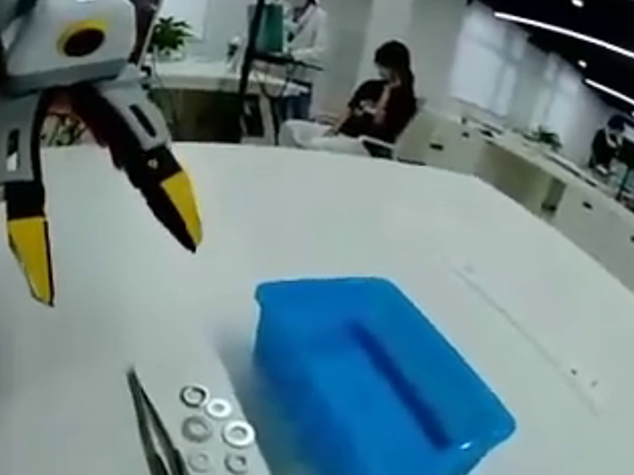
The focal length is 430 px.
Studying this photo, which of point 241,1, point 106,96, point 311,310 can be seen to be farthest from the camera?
point 241,1

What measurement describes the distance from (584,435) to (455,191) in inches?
28.24

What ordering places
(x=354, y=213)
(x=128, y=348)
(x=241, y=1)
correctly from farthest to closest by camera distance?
(x=241, y=1)
(x=354, y=213)
(x=128, y=348)

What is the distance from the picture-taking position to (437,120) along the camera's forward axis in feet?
13.105

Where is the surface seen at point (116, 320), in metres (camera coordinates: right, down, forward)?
(-0.155, 0.060, 0.300)

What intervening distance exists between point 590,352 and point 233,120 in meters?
2.249

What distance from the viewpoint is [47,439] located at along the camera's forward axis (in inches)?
7.46

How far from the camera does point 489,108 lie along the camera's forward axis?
510.2cm

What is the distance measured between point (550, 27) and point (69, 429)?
6103 mm

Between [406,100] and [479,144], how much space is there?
1.030 m

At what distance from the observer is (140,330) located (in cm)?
29.8

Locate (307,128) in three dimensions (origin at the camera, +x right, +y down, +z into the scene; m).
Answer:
(-0.038, -0.626, 2.395)

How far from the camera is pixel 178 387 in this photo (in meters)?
0.258

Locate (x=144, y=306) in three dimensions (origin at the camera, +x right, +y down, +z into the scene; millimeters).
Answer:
(-140, 53, 324)

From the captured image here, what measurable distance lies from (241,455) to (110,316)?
0.525 feet

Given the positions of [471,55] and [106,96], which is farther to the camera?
[471,55]

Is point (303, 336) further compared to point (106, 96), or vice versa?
point (303, 336)

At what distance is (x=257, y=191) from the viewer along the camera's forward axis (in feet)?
2.041

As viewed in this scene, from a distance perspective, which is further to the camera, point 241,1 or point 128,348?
point 241,1

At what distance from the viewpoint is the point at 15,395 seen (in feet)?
0.684

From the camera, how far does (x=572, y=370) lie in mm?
411

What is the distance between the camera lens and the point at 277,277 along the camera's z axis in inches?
16.36

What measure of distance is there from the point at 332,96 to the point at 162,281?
14.478 feet
